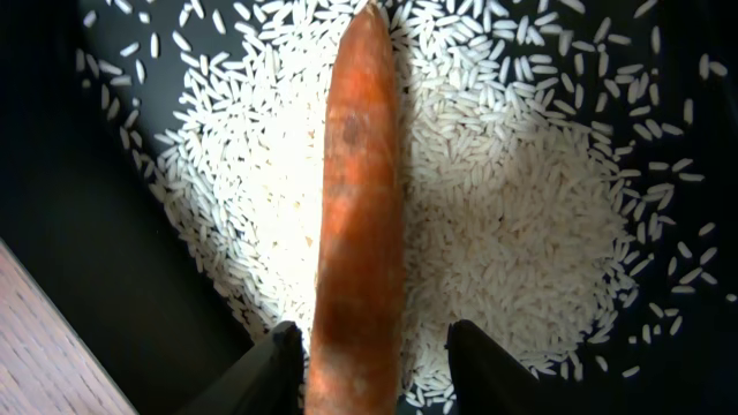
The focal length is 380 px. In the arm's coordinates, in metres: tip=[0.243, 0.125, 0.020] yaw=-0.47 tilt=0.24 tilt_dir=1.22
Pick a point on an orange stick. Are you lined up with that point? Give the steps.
Orange stick: at (358, 324)
Where the gripper would land: (368, 334)
Offset right in the image: about -0.003 m
Offset up in the image: about 0.003 m
Image right, in the arm's axes = (cos(yaw), sin(yaw)) = (cos(-0.47), sin(-0.47)) = (0.892, -0.453)
Image up, in the arm's axes = (-sin(yaw), cos(yaw)) = (0.453, 0.892)
Move = offset right * image right + offset up * image up = -0.003 * (0.892, -0.453) + 0.003 * (0.453, 0.892) = (-0.001, 0.004) m
Target = tip + move = (0.243, 0.125) + (-0.001, 0.004) = (0.242, 0.129) m
Distance to move = sqrt((-0.001)^2 + 0.004^2) = 0.004 m
Lined up (within 0.02 m)? 0.004 < 0.02, so yes
